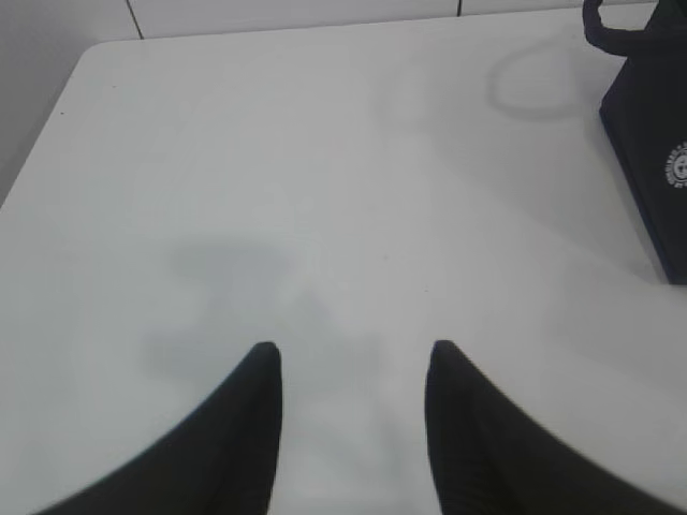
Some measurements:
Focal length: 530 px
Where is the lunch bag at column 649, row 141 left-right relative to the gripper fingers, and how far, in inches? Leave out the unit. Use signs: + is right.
9.8

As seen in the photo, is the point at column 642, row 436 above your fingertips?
no

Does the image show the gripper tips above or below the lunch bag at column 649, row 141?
below

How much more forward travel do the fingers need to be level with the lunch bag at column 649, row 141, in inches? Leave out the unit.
13.4

